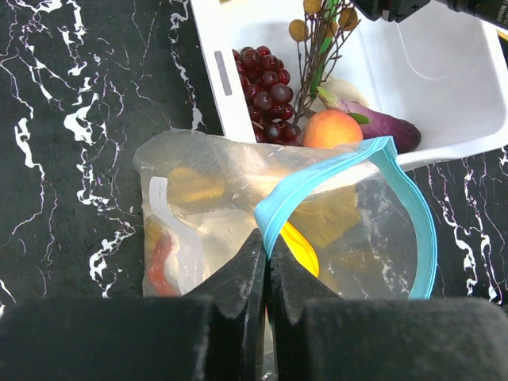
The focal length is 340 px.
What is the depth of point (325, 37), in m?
0.37
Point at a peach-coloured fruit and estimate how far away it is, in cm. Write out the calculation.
Pixel: (333, 128)
Edge pixels: (306, 128), (359, 128)
Size in pixels = 359 - 306 = 53 px
Actual size ≈ 5.9 cm
Depth = focal length · actual size / size in pixels = 340 · 5.9 / 53 = 37.8 cm
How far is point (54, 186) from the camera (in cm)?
34.9
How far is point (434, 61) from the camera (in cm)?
42.8
